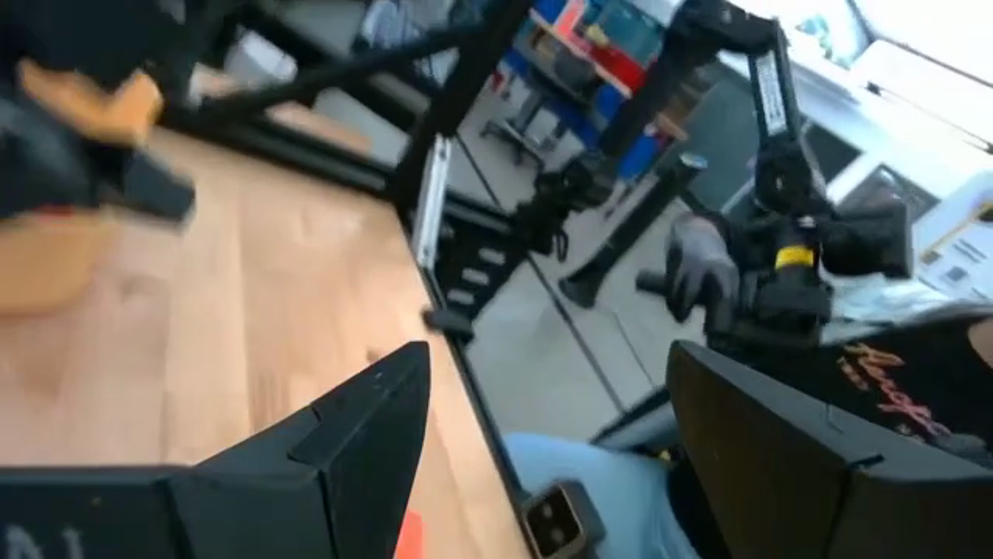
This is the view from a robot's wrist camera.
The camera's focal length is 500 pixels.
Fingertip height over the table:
226 millimetres
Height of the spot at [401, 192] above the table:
17 millimetres
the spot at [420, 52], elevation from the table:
168 millimetres
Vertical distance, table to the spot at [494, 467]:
0 millimetres
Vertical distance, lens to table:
283 millimetres
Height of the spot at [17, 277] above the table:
18 millimetres
